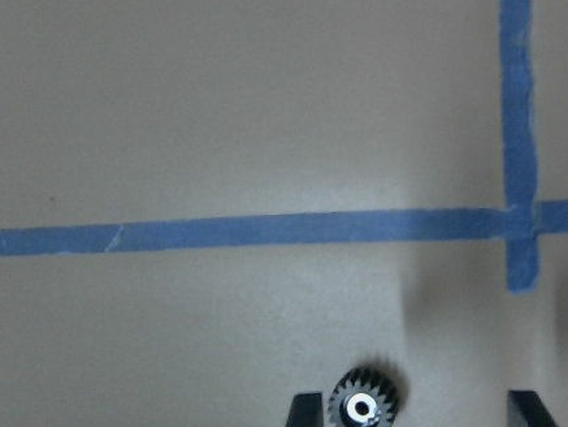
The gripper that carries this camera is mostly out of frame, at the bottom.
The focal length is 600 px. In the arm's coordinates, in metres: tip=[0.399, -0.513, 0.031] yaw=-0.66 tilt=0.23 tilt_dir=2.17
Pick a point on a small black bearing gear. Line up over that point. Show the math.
Small black bearing gear: pixel (364, 396)
Spot straight below the gripper: (430, 381)
Offset right in the picture ≈ -0.021 m
Offset up in the picture ≈ -0.005 m
Picture right, in the arm's axes = (cos(yaw), sin(yaw)) = (cos(-0.66), sin(-0.66)) = (0.790, -0.613)
Picture up, in the arm's axes = (-sin(yaw), cos(yaw)) = (0.613, 0.790)
Move = offset right × picture right + offset up × picture up = -0.021 × (0.790, -0.613) + (-0.005) × (0.613, 0.790) = (-0.020, 0.009) m
Target = tip + move = (0.399, -0.513) + (-0.020, 0.009) = (0.379, -0.504) m
Length of the move = √((-0.020)² + 0.009²) = 0.022 m
Already lined up (within 0.02 m)? 0.022 ≥ 0.02, so no
